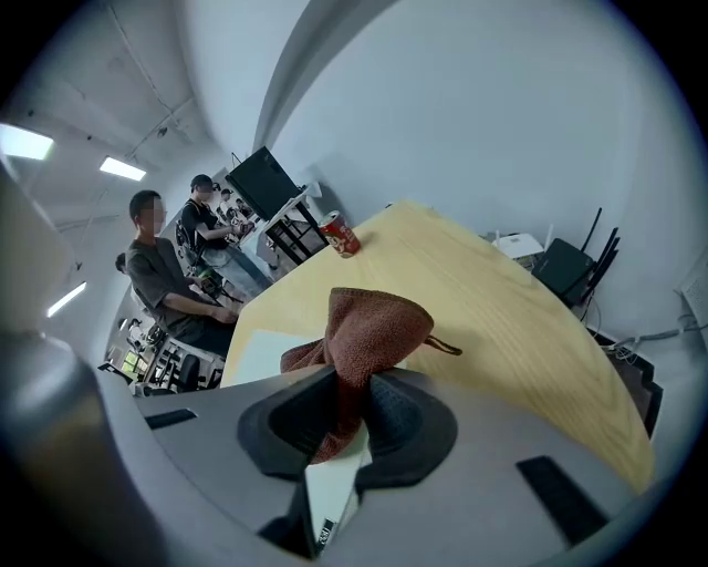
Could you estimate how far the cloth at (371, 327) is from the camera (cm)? 10.0 cm
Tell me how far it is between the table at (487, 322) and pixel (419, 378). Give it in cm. 12.1 cm
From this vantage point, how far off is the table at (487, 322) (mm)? 142 mm
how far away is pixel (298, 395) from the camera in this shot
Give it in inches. 2.5 in
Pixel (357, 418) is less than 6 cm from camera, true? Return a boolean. false
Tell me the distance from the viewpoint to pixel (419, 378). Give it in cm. 7.9 cm
